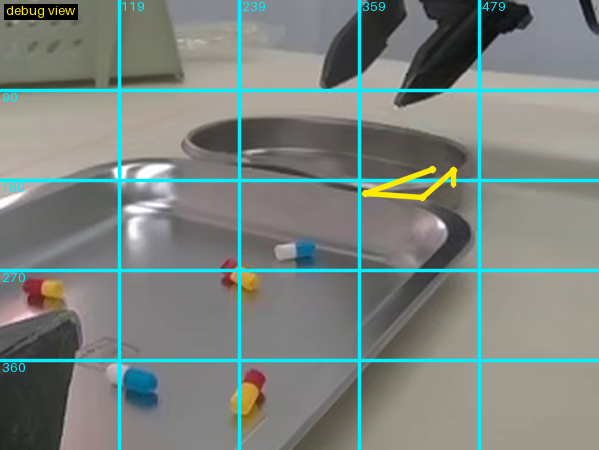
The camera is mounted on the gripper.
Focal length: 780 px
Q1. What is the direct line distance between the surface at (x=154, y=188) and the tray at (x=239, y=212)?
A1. About 5.2 cm

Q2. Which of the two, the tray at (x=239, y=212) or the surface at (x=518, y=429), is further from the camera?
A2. The tray at (x=239, y=212)

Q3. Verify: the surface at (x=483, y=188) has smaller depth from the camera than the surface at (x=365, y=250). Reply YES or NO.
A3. NO

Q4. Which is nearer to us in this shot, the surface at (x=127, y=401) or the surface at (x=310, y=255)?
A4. The surface at (x=127, y=401)

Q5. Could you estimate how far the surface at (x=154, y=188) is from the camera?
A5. About 41.3 cm

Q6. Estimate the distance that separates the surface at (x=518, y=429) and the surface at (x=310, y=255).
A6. About 14.2 cm

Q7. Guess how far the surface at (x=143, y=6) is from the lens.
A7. About 66.9 cm

